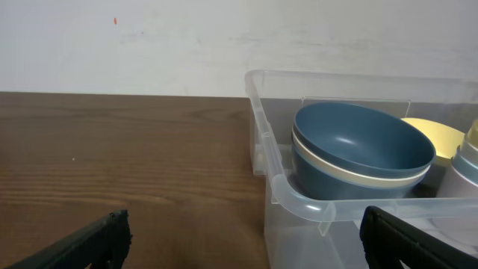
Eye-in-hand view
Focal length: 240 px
[request] By how much should the gripper move forward to bring its tips level with the blue bowl at column 362, row 139?
[reply] Ignoring sideways offset, the blue bowl at column 362, row 139 is ahead of the fingertips along the gripper's axis by 257 millimeters.
[request] By how much should the gripper move forward to bring its tips level with the yellow bowl at column 445, row 137?
[reply] Ignoring sideways offset, the yellow bowl at column 445, row 137 is ahead of the fingertips along the gripper's axis by 269 millimeters.
[request] What's the horizontal offset of the blue bowl at column 362, row 139 from the tool tip in this view?
[reply] Lining my fingers up with the blue bowl at column 362, row 139 takes a sideways move of 186 millimeters to the right.
[request] What left-right shift would put the TCP in line with the yellow bowl at column 445, row 137?
[reply] The lateral move that lines the hand up with the yellow bowl at column 445, row 137 is 324 millimeters to the right.
